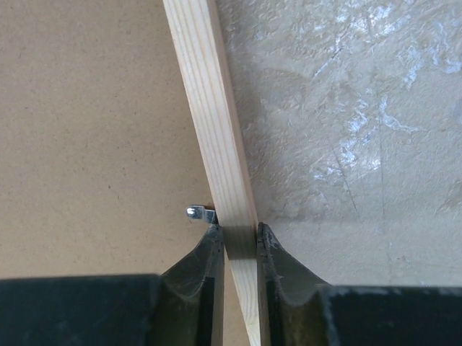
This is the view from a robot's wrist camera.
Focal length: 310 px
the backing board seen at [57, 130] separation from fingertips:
10.0 cm.
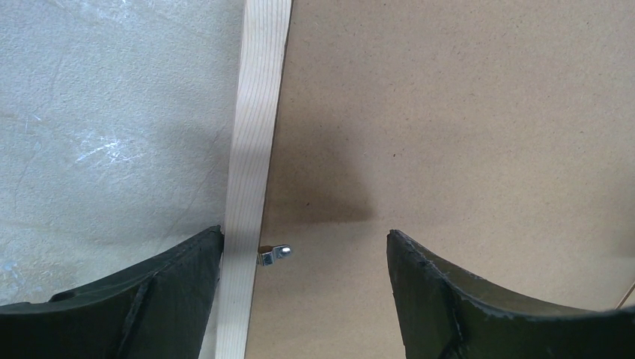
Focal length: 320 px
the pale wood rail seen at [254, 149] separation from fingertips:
4.5 cm.
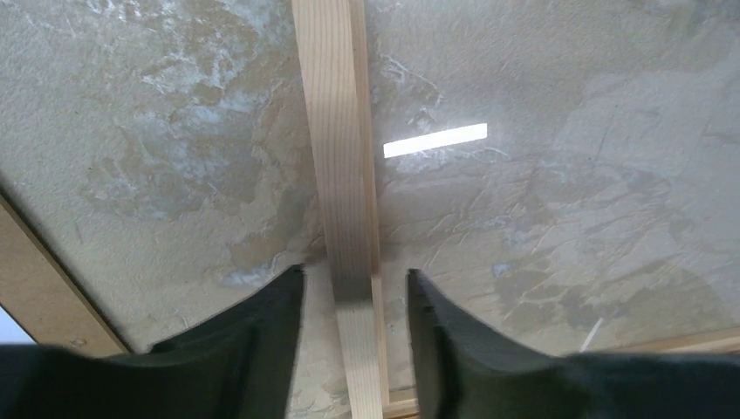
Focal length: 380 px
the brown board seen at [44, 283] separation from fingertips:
11.5 cm.
